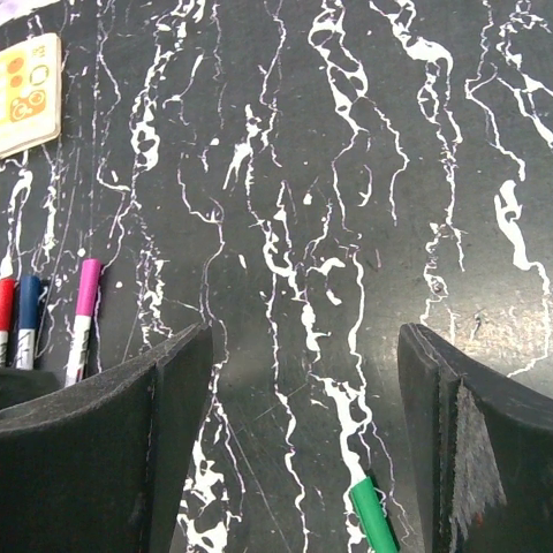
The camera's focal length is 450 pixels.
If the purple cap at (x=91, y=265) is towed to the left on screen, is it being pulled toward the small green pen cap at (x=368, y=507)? No
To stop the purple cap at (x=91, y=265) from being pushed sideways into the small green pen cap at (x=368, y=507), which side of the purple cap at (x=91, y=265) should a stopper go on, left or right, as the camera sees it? Right
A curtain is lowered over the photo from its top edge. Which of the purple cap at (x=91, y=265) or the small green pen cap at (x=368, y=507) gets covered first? The purple cap
